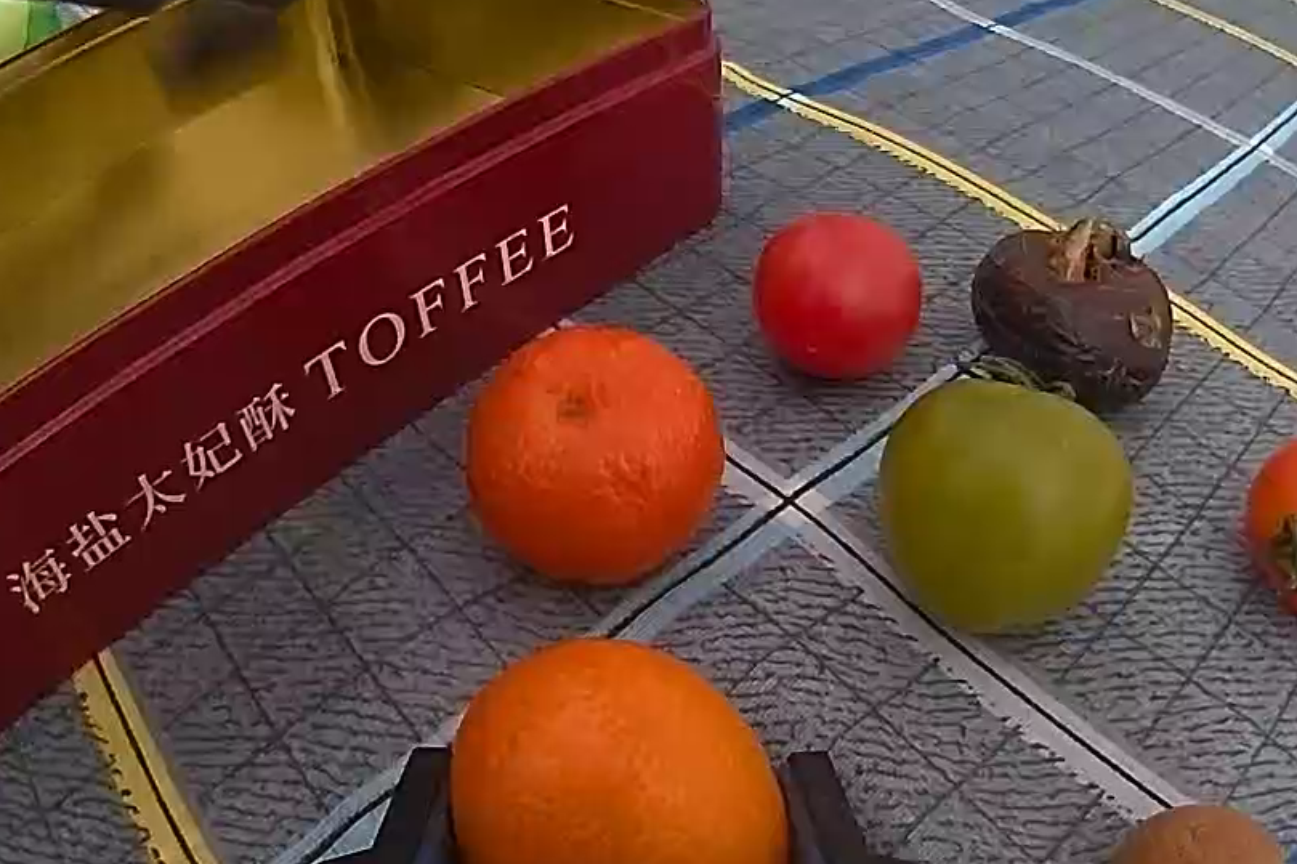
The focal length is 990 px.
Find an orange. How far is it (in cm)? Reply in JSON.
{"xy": [614, 805], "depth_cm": 9.9}
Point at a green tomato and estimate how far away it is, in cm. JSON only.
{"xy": [1007, 494], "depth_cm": 12.6}
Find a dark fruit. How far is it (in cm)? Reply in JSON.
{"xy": [1070, 305], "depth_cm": 16.1}
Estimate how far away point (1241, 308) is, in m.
0.192
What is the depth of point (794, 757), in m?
0.115
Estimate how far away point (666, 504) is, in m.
0.139
